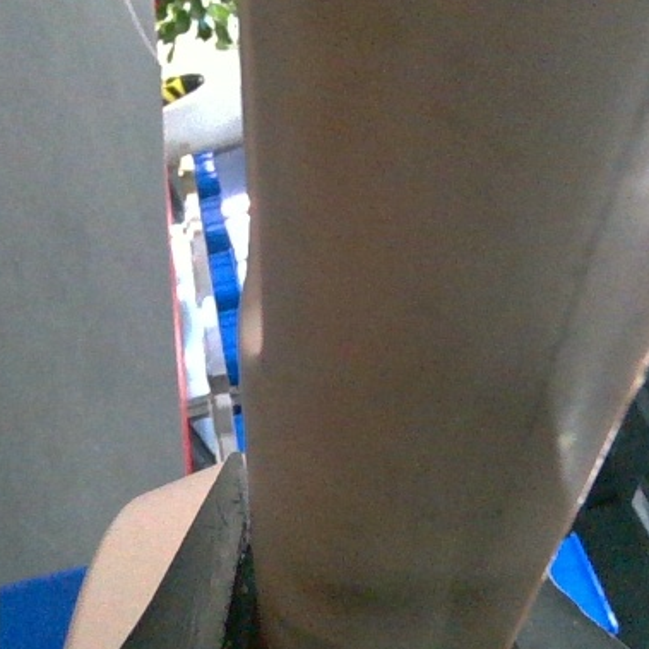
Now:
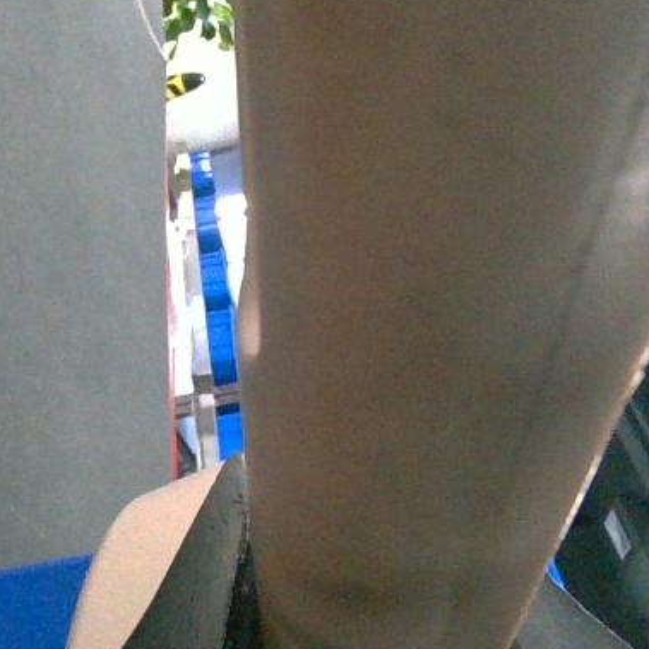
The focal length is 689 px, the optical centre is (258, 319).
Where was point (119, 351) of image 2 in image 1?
[125, 357]
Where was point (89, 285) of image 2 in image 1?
[92, 293]
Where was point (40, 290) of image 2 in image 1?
[41, 301]
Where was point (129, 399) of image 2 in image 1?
[138, 405]
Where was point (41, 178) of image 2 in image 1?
[37, 190]
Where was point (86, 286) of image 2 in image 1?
[89, 294]
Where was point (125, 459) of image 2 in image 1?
[138, 465]
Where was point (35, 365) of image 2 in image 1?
[39, 376]
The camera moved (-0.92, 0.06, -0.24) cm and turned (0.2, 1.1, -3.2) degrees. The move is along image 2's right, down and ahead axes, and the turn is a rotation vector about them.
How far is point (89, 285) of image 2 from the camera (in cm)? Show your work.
In image 1: (92, 293)
Lens distortion: small
Without the rotation = (92, 293) rotated by (-0.2, -1.1, 3.2) degrees = (80, 286)
Shift in x = 80 − 89 = -9 px, too small to triangulate
Depth by eye ≈ 66.4 cm
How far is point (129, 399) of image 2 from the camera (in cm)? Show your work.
In image 1: (138, 405)
Lens distortion: small
Without the rotation = (138, 405) rotated by (-0.2, -1.1, 3.2) degrees = (120, 401)
Shift in x = 120 − 129 = -9 px, too small to triangulate
Depth by eye ≈ 70.8 cm
